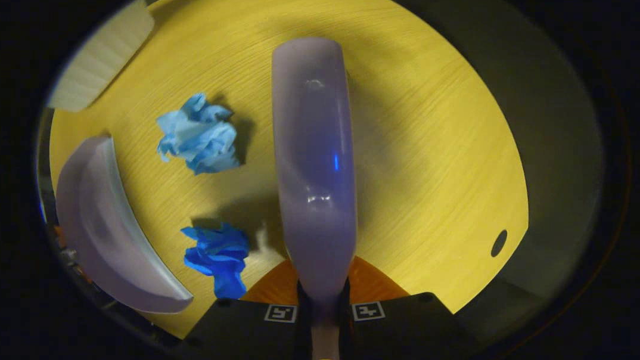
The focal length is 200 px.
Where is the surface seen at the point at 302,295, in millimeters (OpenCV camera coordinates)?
(-9, 69, 83)

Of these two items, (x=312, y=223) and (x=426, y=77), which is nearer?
(x=312, y=223)

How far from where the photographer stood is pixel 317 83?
0.076m

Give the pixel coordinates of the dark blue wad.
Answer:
(219, 255)

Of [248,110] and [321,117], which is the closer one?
[321,117]

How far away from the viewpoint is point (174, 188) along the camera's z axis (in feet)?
0.390

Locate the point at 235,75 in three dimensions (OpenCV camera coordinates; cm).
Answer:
(-6.3, -8.8, 11.2)

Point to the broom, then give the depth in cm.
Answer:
(311, 163), 8.1 cm

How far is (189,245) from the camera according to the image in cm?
12.6

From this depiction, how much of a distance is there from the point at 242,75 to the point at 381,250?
0.198 m

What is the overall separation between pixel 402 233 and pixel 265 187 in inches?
4.89

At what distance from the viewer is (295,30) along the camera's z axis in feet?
0.367

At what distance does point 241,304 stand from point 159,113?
0.536ft

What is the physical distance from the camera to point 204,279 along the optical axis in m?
0.132

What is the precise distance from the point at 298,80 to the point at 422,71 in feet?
0.453

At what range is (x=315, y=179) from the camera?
0.269 ft

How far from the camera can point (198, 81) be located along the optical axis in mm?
107

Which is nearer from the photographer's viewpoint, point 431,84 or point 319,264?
point 319,264

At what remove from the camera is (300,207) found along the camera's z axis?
3.31 inches

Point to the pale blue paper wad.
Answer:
(198, 133)
